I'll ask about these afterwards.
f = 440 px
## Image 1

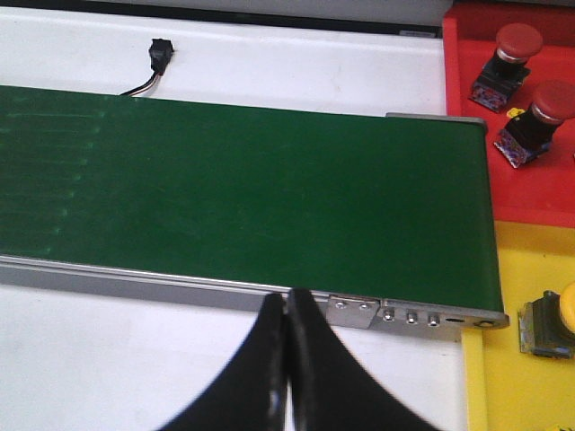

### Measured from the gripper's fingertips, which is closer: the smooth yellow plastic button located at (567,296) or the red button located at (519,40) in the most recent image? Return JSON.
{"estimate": "smooth yellow plastic button"}

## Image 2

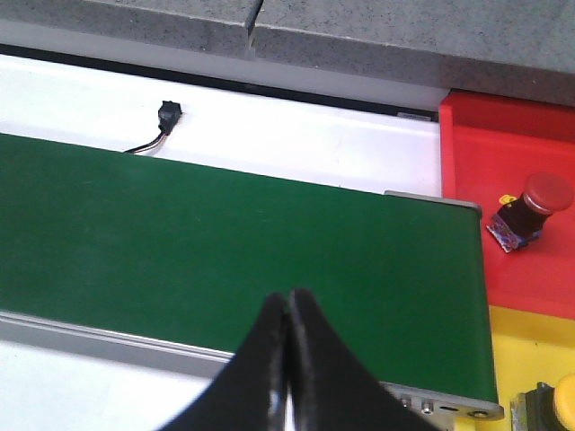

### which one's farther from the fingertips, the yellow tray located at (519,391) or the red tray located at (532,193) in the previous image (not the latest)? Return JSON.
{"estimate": "red tray"}

